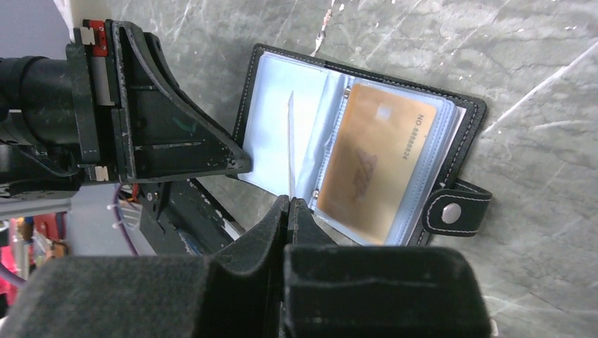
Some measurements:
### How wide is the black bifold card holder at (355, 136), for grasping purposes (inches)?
3.9 inches

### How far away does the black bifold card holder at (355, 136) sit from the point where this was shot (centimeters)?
18.3 centimeters

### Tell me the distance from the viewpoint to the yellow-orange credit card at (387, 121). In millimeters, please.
170 millimeters

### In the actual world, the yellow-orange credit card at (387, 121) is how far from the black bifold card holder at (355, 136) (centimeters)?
2.2 centimeters

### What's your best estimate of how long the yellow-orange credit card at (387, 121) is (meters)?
0.085 meters

